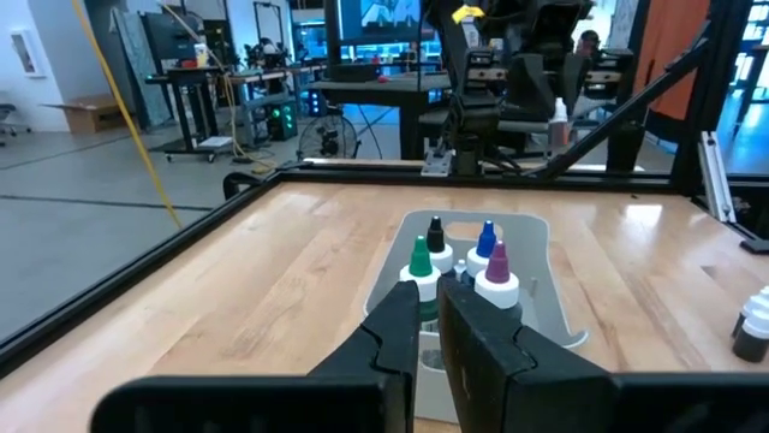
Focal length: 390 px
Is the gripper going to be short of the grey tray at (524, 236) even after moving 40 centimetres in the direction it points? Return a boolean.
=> false
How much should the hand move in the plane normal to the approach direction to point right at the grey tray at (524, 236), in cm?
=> It's 12.4 centimetres to the right and 9.0 centimetres down in the gripper's frame.
